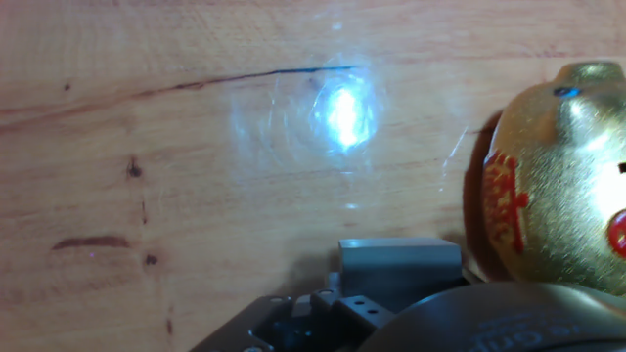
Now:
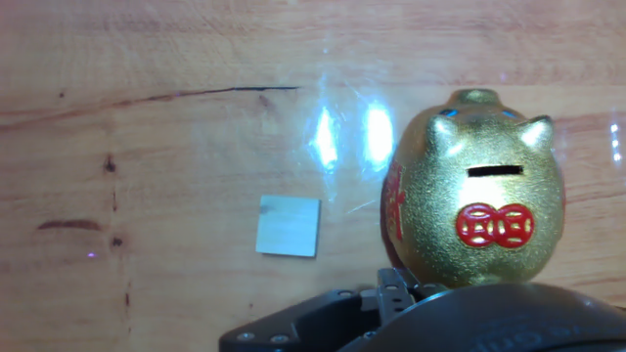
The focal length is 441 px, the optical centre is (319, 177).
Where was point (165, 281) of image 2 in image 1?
[211, 304]
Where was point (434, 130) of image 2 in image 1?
[570, 116]
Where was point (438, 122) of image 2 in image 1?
[574, 106]
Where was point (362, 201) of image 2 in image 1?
[440, 200]
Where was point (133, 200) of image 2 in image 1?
[166, 211]
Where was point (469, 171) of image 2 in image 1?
[621, 167]
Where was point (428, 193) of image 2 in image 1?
[566, 194]
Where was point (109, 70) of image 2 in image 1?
[124, 54]
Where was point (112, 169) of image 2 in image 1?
[138, 174]
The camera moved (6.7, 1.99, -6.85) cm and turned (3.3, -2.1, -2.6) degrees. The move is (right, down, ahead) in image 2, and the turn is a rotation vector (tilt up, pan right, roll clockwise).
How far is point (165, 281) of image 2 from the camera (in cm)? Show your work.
Same point in image 1: (211, 304)
Lens distortion: small
Without the rotation = (211, 304) rotated by (-3.3, 2.1, 2.6) degrees = (220, 326)
Disparity in x = 220 − 165 = 55 px
Pixels from centre = 220 − 319 = -99 px
Depth = (focal length × move right − pixels from centre × move ahead) ÷ disparity = (441 × 6.7 − (-99) × (-6.85)) ÷ 55 = (2954.7 − 678.15) ÷ 55 = 2276.55 ÷ 55 = 41.4 cm
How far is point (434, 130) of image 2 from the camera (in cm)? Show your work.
Same point in image 1: (570, 116)
Lens distortion: small
Without the rotation = (570, 116) rotated by (-3.3, 2.1, 2.6) degrees = (592, 153)
Disparity in x = 592 − 434 = 158 px
Pixels from centre = 592 − 319 = 273 px
Depth = (focal length × move right − pixels from centre × move ahead) ÷ disparity = (441 × 6.7 − 273 × (-6.85)) ÷ 158 = (2954.7 − (-1870.05)) ÷ 158 = 4824.75 ÷ 158 = 30.5 cm
